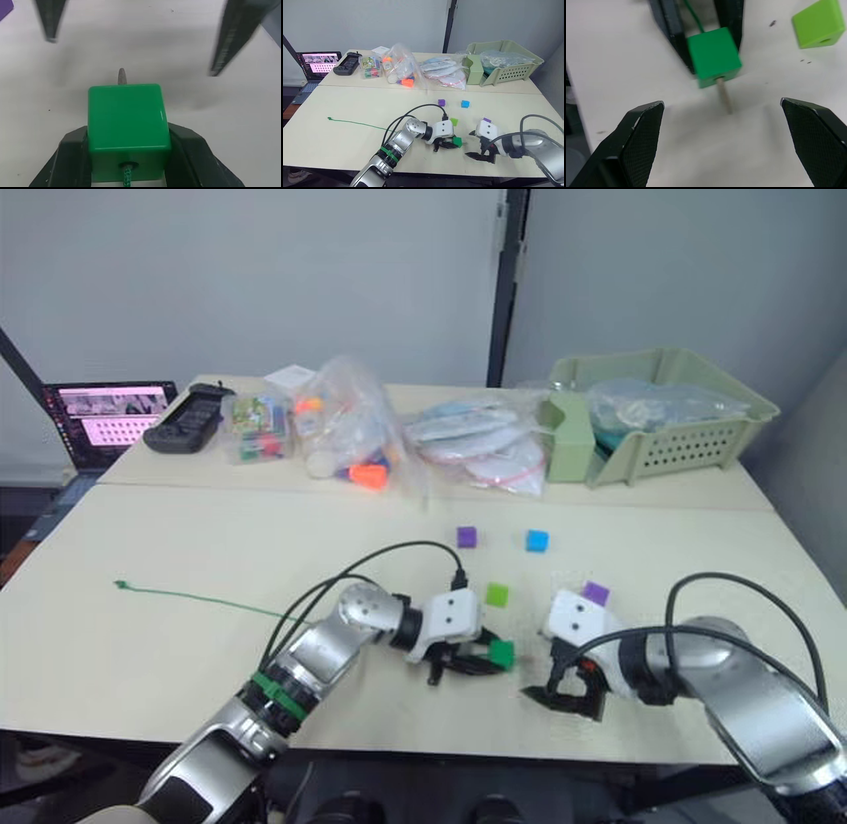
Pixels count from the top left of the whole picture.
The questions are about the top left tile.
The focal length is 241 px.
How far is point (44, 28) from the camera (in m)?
0.11
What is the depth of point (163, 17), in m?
0.17
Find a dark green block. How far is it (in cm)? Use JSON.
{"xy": [126, 125], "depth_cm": 8.1}
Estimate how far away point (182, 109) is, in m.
0.12
